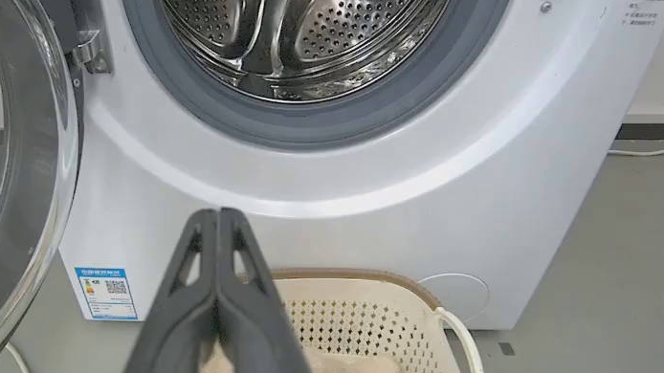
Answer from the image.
depth from camera for the spot at (498, 330)
=> 747 mm
Does the camera see the spot at (593, 310) at a greater distance than the spot at (99, 262)? (yes/no)
=> yes
depth of the spot at (475, 245)
=> 594 mm
What distance is the spot at (637, 310) from the camera at?
=> 803 mm
Checking: how far is the spot at (654, 311) from my camera right now?
=> 803 mm
Along the viewing direction, how far away is the spot at (122, 30)?
=> 412 mm
